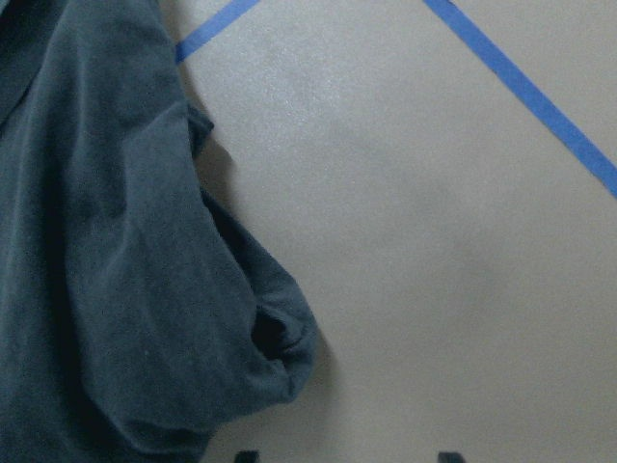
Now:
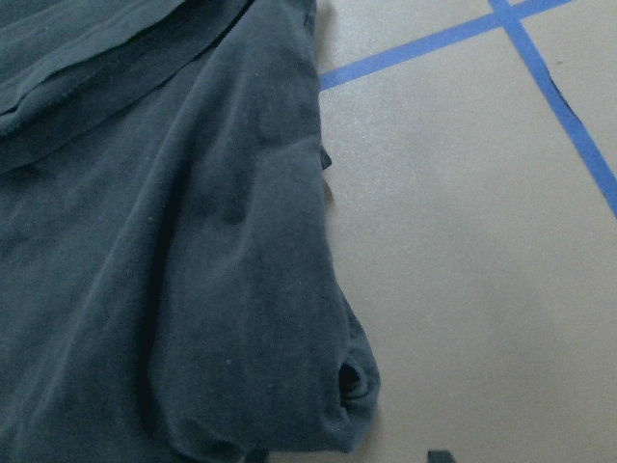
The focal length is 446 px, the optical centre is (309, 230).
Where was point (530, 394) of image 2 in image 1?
[470, 289]
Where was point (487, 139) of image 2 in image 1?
[366, 51]
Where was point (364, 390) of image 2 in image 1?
[297, 336]
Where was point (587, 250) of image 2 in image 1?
[491, 132]
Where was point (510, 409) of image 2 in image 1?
[455, 309]
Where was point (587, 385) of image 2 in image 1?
[522, 263]
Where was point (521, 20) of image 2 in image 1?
out of view
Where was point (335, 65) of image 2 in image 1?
[196, 22]
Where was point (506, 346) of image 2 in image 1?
[436, 251]
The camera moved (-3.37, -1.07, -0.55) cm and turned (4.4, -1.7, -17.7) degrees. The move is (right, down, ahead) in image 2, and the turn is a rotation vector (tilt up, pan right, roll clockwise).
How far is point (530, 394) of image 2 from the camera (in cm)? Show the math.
Match in image 1: (470, 289)
Lens distortion: small
With the camera's turn undone = (470, 289) rotated by (-4.4, 1.7, 17.7) degrees = (456, 374)
Disparity in x = 456 - 530 = -74 px
Pixels from centre = 456 - 309 = 147 px
Depth = (focal length * move right - pixels from centre * move ahead) / disparity = (446 * (-3.37) - 147 * (-0.55)) / (-74) = (-1503.02 - (-80.85)) / (-74) = -1422.17 / (-74) = 19.2 cm
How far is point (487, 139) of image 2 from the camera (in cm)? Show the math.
Match in image 1: (366, 51)
Lens distortion: small
With the camera's turn undone = (366, 51) rotated by (-4.4, 1.7, 17.7) degrees = (423, 115)
Disparity in x = 423 - 487 = -64 px
Pixels from centre = 423 - 309 = 114 px
Depth = (focal length * move right - pixels from centre * move ahead) / disparity = (446 * (-3.37) - 114 * (-0.55)) / (-64) = (-1503.02 - (-62.7)) / (-64) = -1440.32 / (-64) = 22.5 cm
